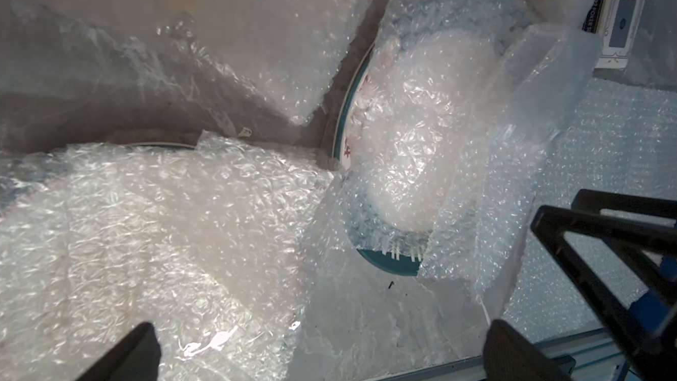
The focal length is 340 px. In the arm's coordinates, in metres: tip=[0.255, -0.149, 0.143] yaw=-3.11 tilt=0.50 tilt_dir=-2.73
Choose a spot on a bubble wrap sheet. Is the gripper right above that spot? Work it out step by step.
Bubble wrap sheet: pixel (11, 260)
Going straight down, the gripper lands at: (247, 212)
Gap right in the picture: about -0.095 m
Gap up in the picture: about -0.007 m
Picture right, in the arm's axes = (cos(yaw), sin(yaw)) = (cos(-3.11), sin(-3.11)) = (-1.000, -0.032)
Picture up, in the arm's axes = (-sin(yaw), cos(yaw)) = (0.032, -1.000)
Move = gap right * picture right + gap up * picture up = -0.095 * (-1.000, -0.032) + (-0.007) * (0.032, -1.000) = (0.095, 0.010) m
Goal = tip + move = (0.255, -0.149) + (0.095, 0.010) = (0.350, -0.139) m
Length of the move = sqrt(0.095^2 + 0.010^2) = 0.096 m
Lined up (within 0.02 m)? 0.096 >= 0.02, so no
